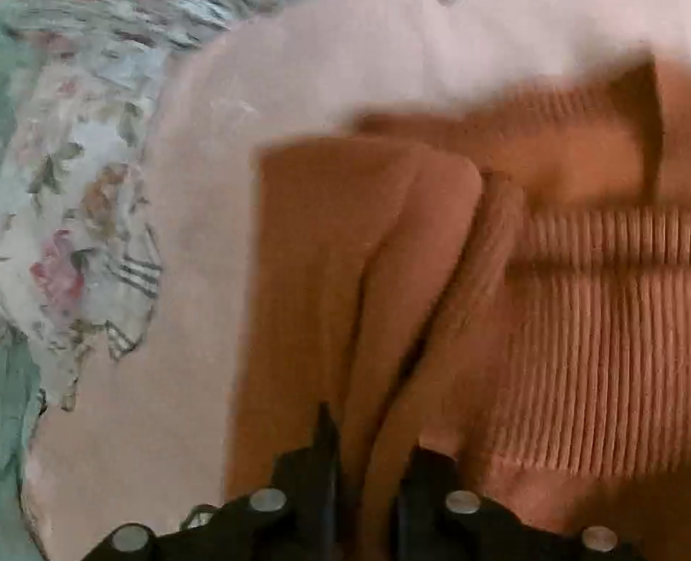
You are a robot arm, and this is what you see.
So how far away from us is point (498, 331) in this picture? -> 122 mm
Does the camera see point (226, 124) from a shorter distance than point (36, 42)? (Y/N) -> Y
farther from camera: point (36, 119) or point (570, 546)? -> point (36, 119)
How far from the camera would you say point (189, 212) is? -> 313 mm
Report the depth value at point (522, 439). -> 111 mm
